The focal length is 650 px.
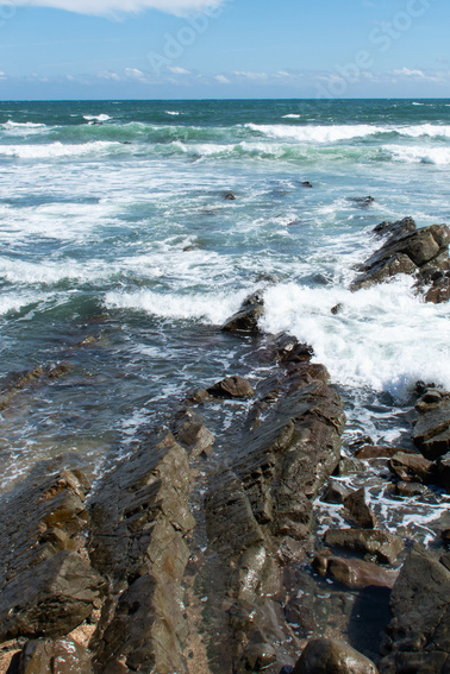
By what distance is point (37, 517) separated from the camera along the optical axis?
6.20 m

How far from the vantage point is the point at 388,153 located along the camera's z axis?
35806 mm

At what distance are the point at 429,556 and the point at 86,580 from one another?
2.63 metres

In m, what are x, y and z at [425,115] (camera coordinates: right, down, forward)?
(21.37, -23.59, 66.03)

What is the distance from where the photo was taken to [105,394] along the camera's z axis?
9138 mm

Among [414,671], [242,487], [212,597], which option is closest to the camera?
[414,671]

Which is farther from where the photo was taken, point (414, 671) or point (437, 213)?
point (437, 213)

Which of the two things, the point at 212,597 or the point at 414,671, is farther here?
the point at 212,597

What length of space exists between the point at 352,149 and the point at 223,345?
3073 cm

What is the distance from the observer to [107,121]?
194ft

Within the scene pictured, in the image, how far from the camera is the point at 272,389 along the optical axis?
9198 millimetres

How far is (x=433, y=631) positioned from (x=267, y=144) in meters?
39.5

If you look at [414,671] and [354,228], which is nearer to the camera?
[414,671]

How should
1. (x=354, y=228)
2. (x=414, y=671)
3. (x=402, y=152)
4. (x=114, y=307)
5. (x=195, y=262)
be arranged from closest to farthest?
(x=414, y=671)
(x=114, y=307)
(x=195, y=262)
(x=354, y=228)
(x=402, y=152)

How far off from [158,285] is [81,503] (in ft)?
24.1

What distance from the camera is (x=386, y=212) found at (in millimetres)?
19822

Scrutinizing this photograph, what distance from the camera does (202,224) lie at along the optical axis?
727 inches

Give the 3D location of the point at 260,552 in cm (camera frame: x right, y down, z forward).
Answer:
(32, 182, 592)

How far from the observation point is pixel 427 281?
12.4 meters

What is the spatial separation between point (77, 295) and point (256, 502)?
7543 millimetres

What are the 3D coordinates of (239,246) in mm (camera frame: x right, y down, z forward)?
(372, -2249, 15977)

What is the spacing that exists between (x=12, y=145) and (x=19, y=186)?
17.0 metres

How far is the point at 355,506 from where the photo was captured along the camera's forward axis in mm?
6563
